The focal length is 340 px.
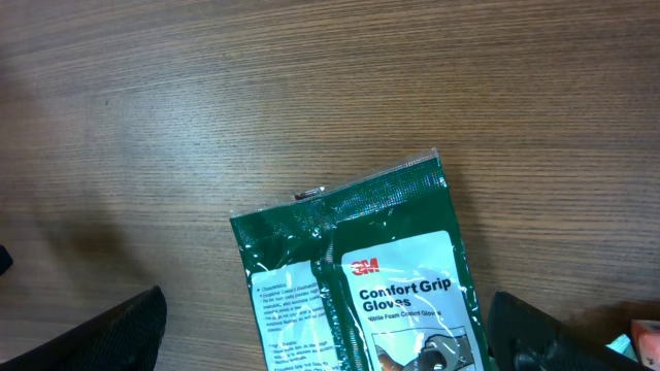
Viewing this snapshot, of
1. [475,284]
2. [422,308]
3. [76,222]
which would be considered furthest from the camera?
[76,222]

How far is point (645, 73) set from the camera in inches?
7.13

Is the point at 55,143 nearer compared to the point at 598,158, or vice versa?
the point at 598,158

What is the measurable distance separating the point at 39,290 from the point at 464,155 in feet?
1.117

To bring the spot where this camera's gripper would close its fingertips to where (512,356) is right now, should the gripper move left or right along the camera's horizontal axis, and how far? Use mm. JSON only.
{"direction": "right", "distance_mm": 47}

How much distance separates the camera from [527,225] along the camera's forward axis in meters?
0.190

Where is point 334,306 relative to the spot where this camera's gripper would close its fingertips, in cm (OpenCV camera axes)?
(0.5, 3.5, 9.7)

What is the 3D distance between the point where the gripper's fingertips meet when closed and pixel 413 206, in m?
0.101

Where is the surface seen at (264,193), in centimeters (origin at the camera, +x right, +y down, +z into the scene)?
(-4.2, 0.6, 22.9)

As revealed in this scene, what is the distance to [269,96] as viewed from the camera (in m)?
0.232

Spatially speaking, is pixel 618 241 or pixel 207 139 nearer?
pixel 618 241

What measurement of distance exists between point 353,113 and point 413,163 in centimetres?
5.7

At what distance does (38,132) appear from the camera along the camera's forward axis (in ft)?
0.922

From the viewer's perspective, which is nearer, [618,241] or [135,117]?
[618,241]

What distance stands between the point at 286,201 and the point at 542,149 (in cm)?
15.8

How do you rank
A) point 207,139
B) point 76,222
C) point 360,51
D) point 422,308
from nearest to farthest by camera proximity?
point 422,308, point 360,51, point 207,139, point 76,222

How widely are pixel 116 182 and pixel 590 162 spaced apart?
0.320 meters

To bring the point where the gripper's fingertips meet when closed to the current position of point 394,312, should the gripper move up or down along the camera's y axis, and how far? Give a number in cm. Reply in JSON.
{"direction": "down", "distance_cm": 3.4}

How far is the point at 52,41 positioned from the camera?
283 mm

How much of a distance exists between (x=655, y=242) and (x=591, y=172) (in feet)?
0.153

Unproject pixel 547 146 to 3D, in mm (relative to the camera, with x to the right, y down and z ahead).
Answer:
(126, -22, 190)

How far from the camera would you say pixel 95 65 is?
271 mm

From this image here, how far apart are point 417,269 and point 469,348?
45mm

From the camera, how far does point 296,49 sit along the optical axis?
9.05 inches

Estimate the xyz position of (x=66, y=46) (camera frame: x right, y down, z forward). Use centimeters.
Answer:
(-22.0, -11.6, 27.9)

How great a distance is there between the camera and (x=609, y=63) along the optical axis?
0.185m

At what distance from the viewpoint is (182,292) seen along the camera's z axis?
239 mm
